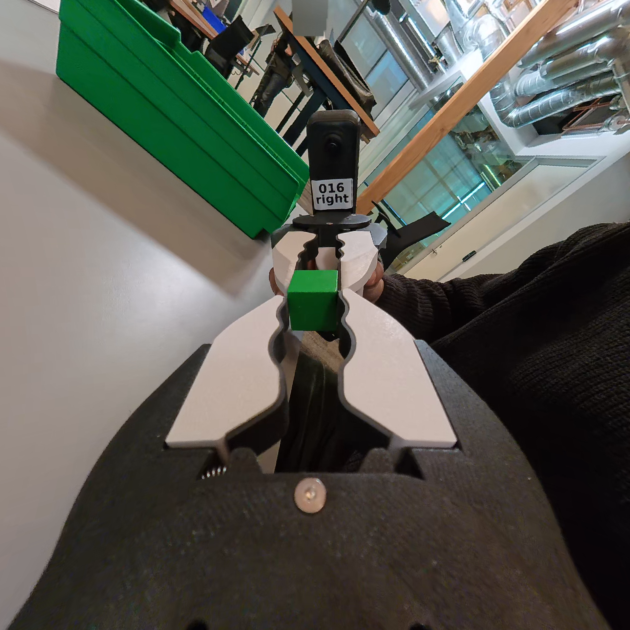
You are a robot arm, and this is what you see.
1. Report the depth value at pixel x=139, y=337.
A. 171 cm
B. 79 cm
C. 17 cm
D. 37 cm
C. 17 cm
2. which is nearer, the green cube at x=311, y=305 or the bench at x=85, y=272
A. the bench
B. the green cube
B. the green cube
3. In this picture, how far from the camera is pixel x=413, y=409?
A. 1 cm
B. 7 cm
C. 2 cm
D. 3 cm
B. 7 cm
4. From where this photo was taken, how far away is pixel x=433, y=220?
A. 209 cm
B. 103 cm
A. 209 cm
